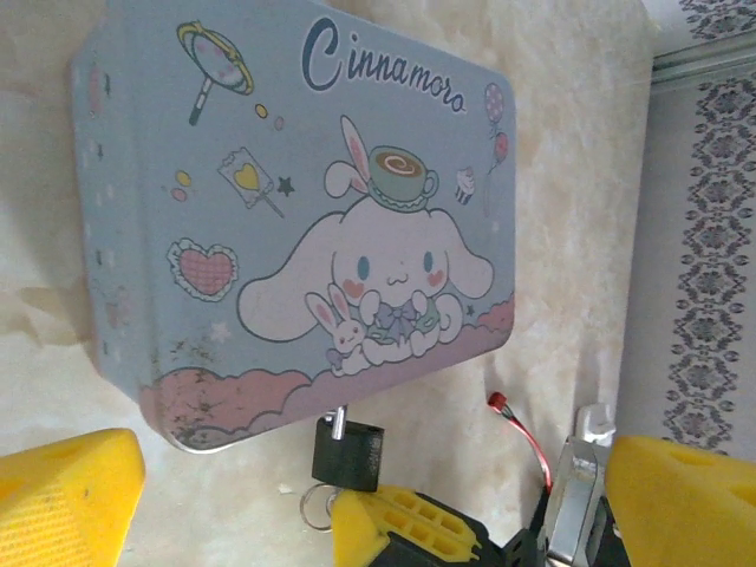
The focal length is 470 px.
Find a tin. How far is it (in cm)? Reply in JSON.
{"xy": [294, 212], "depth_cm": 14.1}
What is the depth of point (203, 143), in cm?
12.0
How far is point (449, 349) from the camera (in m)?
0.199
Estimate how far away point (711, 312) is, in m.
0.580
